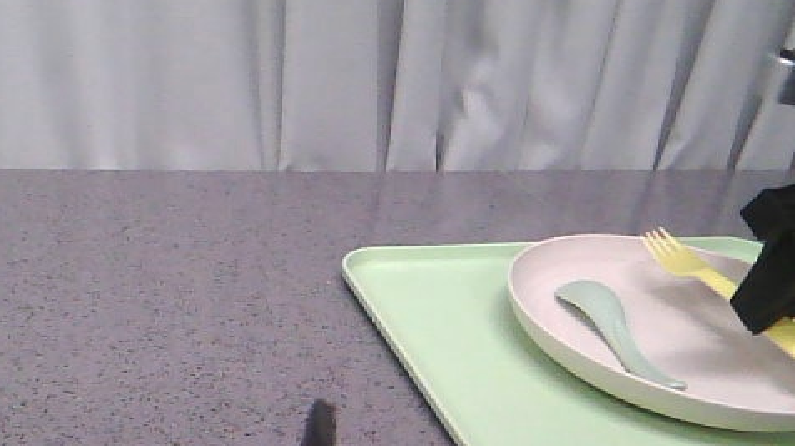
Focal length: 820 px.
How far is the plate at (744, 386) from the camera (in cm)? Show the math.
True size ≈ 20.4 cm
Edge pixels: (522, 250), (794, 430)
Apparent size = √((794 - 522)² + (430 - 250)²) = 326 px
Distance from the camera = focal length · true size / apparent size = 820 · 20.4 / 326 = 51.3 cm
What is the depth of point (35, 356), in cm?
46.4
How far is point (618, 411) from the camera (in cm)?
46.2
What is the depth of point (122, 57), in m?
0.690
